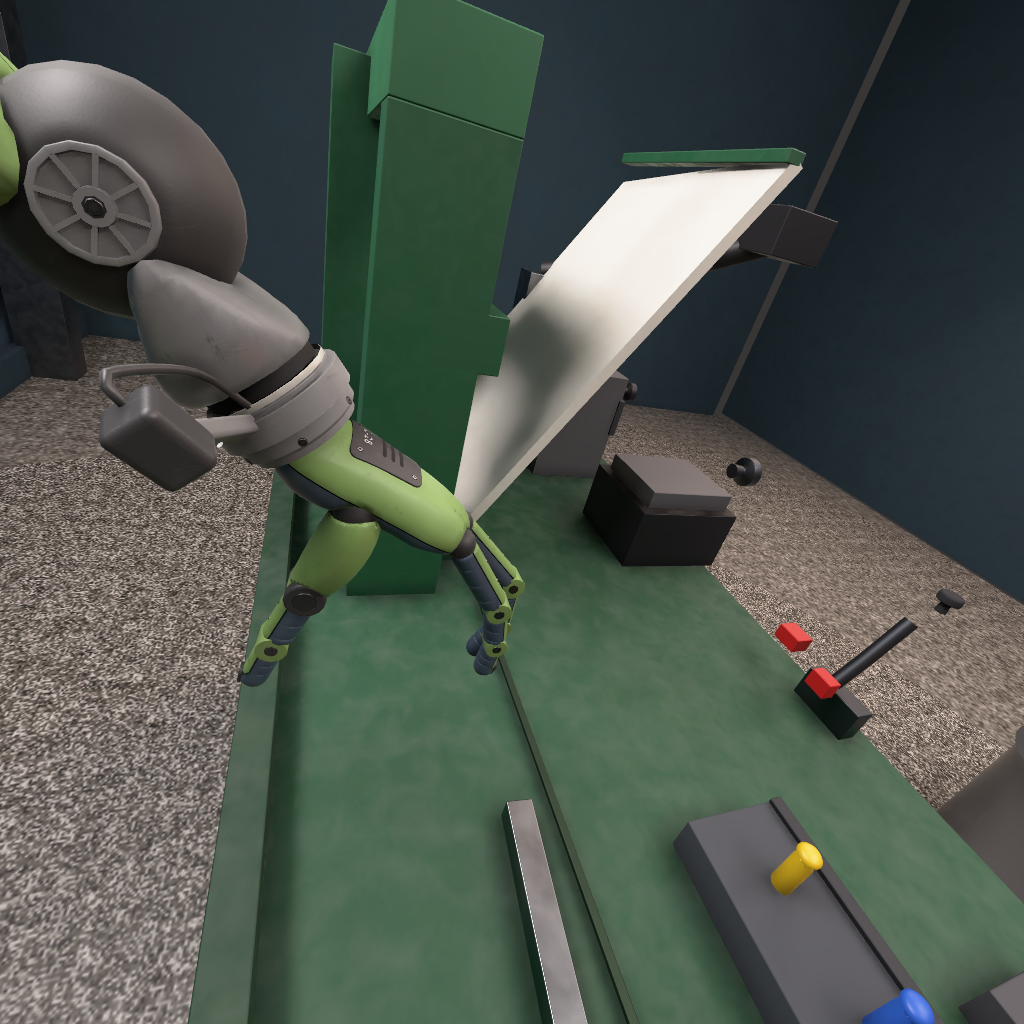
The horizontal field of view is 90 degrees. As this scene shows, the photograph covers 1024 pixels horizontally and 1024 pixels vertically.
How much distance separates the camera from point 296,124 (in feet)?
11.46

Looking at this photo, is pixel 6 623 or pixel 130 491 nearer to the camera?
pixel 6 623

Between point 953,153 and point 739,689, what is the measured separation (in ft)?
17.79

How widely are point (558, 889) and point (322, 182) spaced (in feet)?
14.69

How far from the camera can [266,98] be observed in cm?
337.8

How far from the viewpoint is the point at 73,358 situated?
3.08 metres

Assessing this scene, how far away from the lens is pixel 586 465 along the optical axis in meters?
1.45

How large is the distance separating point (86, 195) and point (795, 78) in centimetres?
599.8

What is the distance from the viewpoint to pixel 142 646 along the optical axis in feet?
5.50

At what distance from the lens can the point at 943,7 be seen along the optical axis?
4.10 metres

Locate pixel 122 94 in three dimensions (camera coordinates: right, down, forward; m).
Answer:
(-0.119, -0.128, 0.155)

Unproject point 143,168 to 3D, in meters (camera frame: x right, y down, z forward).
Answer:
(-0.113, -0.105, 0.155)

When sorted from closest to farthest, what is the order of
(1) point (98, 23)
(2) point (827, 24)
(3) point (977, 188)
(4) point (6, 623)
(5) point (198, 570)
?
(4) point (6, 623), (5) point (198, 570), (1) point (98, 23), (3) point (977, 188), (2) point (827, 24)

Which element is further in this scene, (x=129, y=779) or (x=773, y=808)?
(x=129, y=779)

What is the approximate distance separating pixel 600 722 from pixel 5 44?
3.84 meters

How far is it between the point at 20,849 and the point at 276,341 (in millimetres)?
1648

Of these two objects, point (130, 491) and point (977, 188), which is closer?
point (130, 491)

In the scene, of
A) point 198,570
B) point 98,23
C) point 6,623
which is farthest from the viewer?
point 98,23

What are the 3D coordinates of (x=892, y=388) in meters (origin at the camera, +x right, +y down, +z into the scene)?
(3.291, -1.068, 4.377)

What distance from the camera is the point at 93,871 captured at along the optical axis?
1.16 meters

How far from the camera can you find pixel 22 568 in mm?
1833

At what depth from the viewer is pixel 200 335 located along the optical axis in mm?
178

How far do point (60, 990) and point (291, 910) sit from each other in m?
1.02
